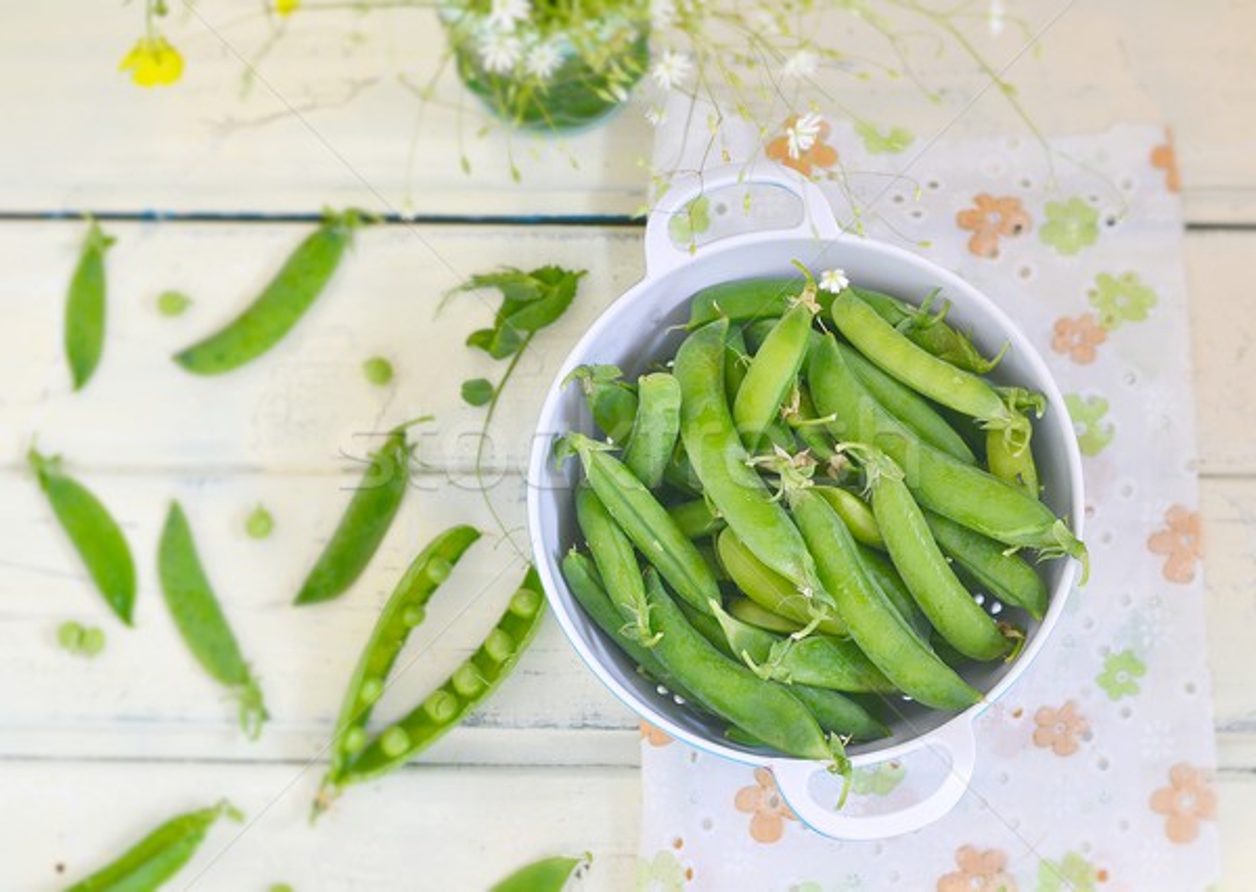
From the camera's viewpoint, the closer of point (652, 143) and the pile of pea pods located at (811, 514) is the pile of pea pods located at (811, 514).
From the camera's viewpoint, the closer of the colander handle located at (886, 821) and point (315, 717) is the colander handle located at (886, 821).
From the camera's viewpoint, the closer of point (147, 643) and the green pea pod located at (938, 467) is the green pea pod located at (938, 467).
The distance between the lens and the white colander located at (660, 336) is 63.5 cm.
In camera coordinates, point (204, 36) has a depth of 69.9 cm.
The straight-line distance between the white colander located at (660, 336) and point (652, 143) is 8.4 cm.
